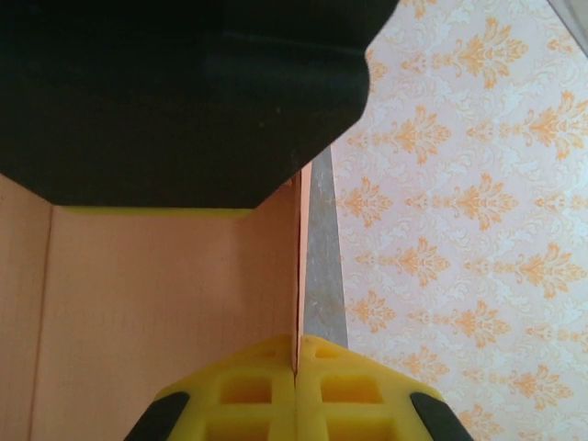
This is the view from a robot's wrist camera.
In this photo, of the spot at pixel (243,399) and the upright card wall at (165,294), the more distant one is the upright card wall at (165,294).
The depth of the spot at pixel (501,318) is 39.6cm.
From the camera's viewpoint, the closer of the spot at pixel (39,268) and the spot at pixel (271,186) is the spot at pixel (271,186).
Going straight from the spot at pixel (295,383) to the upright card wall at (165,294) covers 7.5cm.
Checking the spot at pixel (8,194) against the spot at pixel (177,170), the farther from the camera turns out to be the spot at pixel (8,194).
